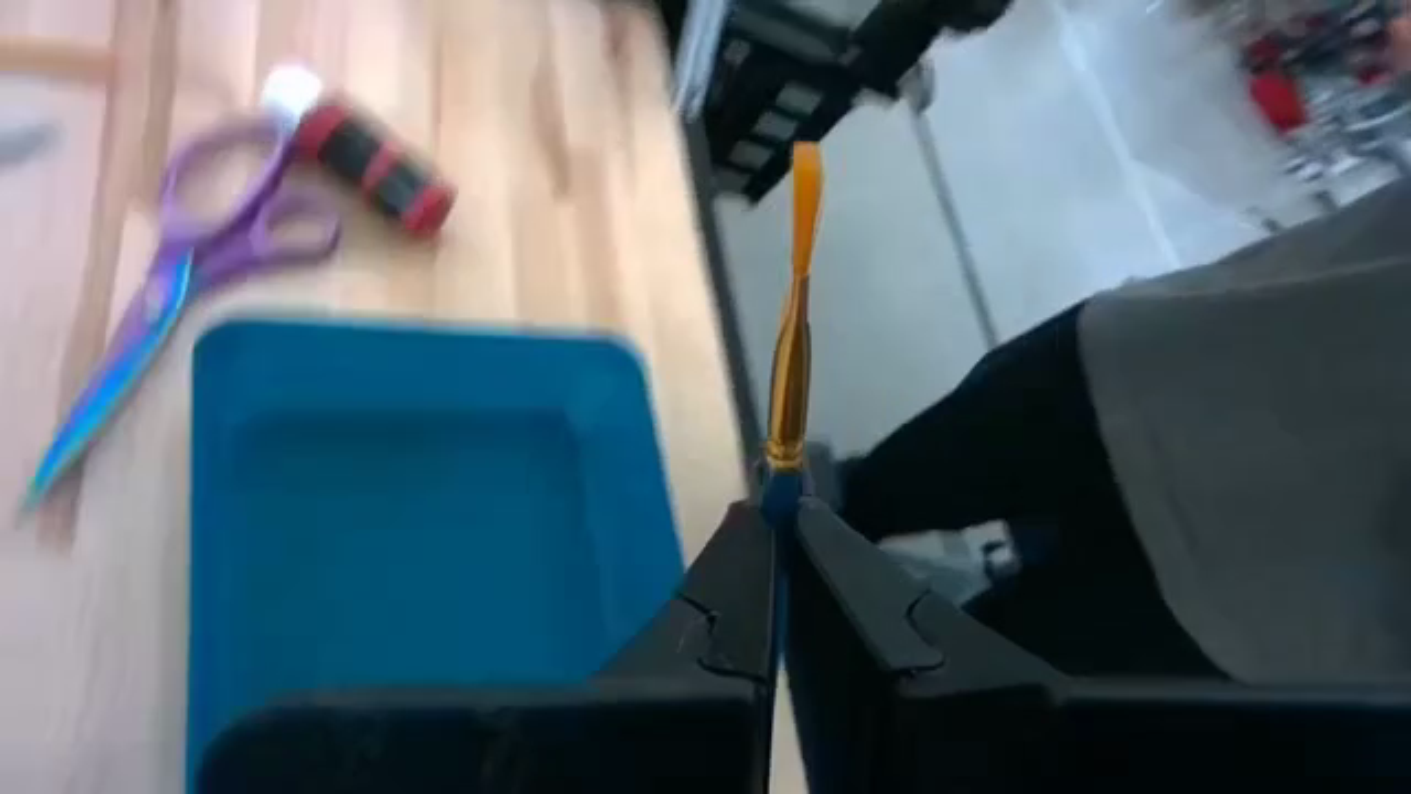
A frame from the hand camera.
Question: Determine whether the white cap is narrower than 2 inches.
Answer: Yep

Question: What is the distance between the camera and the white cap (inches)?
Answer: Around 14.1 inches.

